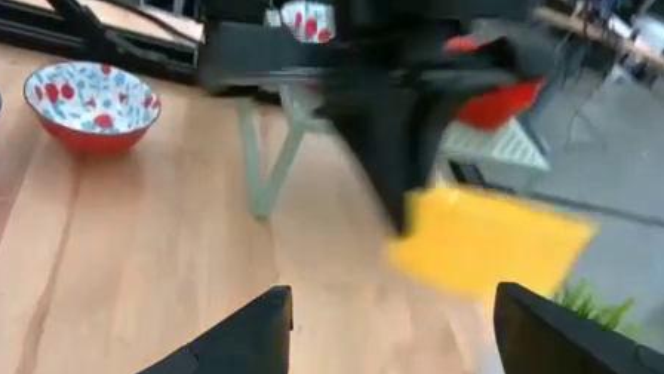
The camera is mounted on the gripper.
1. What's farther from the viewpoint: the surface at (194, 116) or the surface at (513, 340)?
the surface at (194, 116)
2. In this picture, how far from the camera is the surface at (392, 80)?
roughly 22.1 centimeters
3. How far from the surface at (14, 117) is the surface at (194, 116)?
roughly 19.0 centimeters
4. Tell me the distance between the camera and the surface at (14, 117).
roughly 49.8 centimeters
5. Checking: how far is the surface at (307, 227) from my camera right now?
roughly 53.2 centimeters
